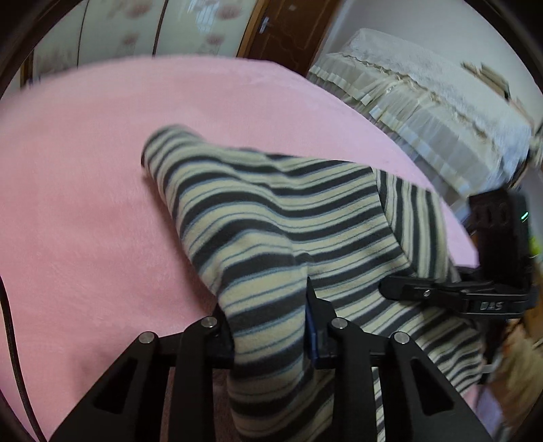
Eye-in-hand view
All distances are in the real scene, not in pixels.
Between the point at (x=225, y=356) and the point at (x=335, y=321), the distance is 5 centimeters.
The additional distance from the camera to the point at (x=150, y=83), beyond the point at (x=225, y=356), is 27 centimeters.
Between the point at (x=335, y=321) and the point at (x=319, y=90), the one more in the foreground is the point at (x=335, y=321).
